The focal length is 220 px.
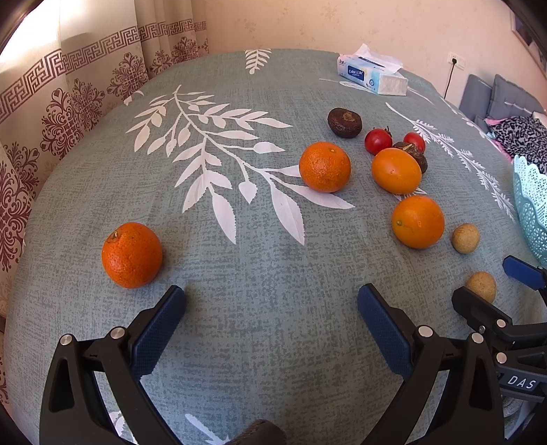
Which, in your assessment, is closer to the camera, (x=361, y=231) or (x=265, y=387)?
(x=265, y=387)

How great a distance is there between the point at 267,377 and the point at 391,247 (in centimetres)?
11.0

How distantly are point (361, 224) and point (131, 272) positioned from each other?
0.145m

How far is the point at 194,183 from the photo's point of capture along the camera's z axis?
0.162m

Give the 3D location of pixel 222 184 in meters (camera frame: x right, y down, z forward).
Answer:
(-0.039, -0.030, 0.162)

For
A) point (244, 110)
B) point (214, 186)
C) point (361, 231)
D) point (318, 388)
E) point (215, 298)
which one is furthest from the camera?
point (244, 110)

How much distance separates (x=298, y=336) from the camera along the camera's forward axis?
0.316ft

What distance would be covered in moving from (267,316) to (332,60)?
535mm

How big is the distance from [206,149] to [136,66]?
438mm

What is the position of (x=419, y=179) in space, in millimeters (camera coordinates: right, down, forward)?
(117, -35, 142)

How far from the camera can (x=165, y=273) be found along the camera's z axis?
11.6 centimetres

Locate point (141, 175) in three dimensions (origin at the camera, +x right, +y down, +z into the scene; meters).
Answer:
(-0.123, -0.044, 0.170)

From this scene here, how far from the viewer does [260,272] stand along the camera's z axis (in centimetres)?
11.8

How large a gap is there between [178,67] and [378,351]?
60.5 cm

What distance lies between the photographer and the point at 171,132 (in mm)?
212

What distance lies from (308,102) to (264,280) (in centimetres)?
24.3

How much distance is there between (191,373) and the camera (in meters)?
0.083

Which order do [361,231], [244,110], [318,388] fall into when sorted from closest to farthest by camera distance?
1. [318,388]
2. [361,231]
3. [244,110]

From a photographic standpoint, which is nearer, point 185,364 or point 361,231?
point 185,364

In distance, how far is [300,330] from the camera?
0.322ft

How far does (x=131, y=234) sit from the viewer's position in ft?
0.319

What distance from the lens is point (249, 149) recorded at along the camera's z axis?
0.189m
